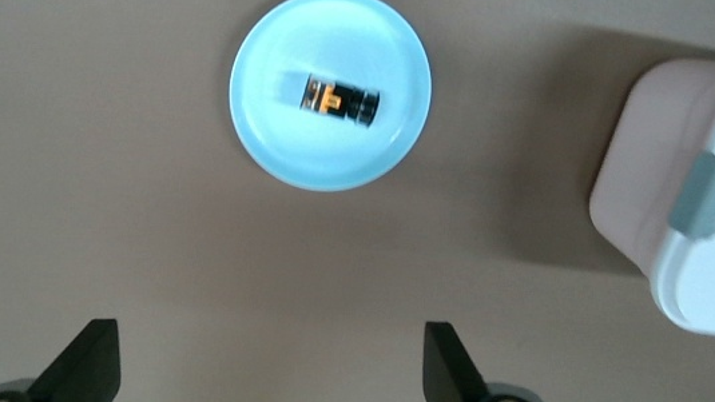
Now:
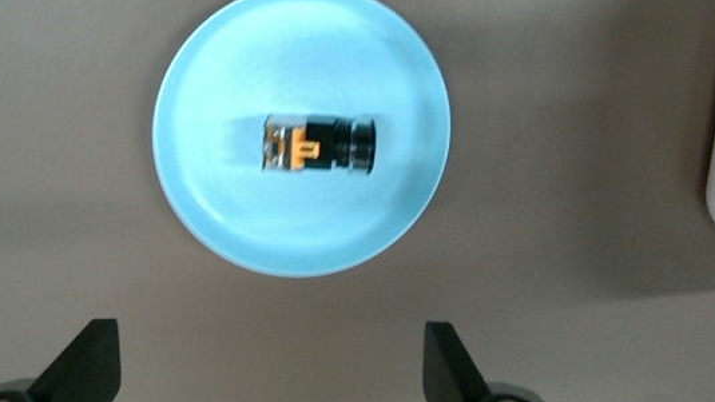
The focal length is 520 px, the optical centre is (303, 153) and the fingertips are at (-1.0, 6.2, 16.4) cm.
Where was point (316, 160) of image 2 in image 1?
[336, 110]
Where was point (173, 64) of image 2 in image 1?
[257, 26]
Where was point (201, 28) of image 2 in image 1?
[280, 7]
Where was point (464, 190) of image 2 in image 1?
[428, 155]
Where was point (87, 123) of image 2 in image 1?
[186, 51]
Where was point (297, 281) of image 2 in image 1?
[302, 191]
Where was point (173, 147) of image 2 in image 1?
[241, 81]
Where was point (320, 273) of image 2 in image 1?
[320, 189]
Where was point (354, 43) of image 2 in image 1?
[377, 39]
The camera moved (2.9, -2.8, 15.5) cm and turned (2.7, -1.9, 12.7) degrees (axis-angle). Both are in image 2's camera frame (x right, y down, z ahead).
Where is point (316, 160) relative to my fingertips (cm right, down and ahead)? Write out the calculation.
Same point in image 1: (336, 110)
Lens distortion: small
With the camera's turn undone = (336, 110) rotated by (-2.7, 1.9, -12.7) degrees = (346, 126)
Parallax in y = 126 - 160 = -34 px
Pixels from centre = 126 - 153 = -27 px
Depth = (focal length * move down - pixels from centre * move ahead) / parallax = (520 * (-2.8) - (-27) * 15.5) / (-34) = (-1456 - (-418.5)) / (-34) = -1037.5 / (-34) = 30.5 cm
Right of the camera = (x - centre x) * depth / focal length = (316 - 303) * 30.5 / 520 = 0.8 cm
Down from the camera = (y - centre y) * depth / focal length = (160 - 153) * 30.5 / 520 = 0.4 cm
Offset = (right, down, depth) - fingertips = (0.8, 0.4, 30.5) - (-1.0, 6.2, 16.4) = (1.8, -5.8, 14.1) cm
Between the fingers? no
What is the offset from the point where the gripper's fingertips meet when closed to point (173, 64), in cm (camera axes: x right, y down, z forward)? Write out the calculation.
Same point in image 1: (257, 26)
Lens distortion: small
With the camera's turn undone = (257, 26) rotated by (-2.7, 1.9, -12.7) degrees = (251, 63)
Parallax in x = 251 - 173 = 78 px
Pixels from centre = 251 - 303 = -52 px
Depth = (focal length * move right - pixels from centre * move ahead) / parallax = (520 * 2.9 - (-52) * 15.5) / 78 = (1508 - (-806)) / 78 = 2314 / 78 = 29.7 cm
Right of the camera = (x - centre x) * depth / focal length = (173 - 303) * 29.7 / 520 = -7.4 cm
Down from the camera = (y - centre y) * depth / focal length = (64 - 153) * 29.7 / 520 = -5.1 cm
Offset = (right, down, depth) - fingertips = (-7.4, -5.1, 29.7) - (-1.0, 6.2, 16.4) = (-6.4, -11.3, 13.3) cm
Between the fingers? no
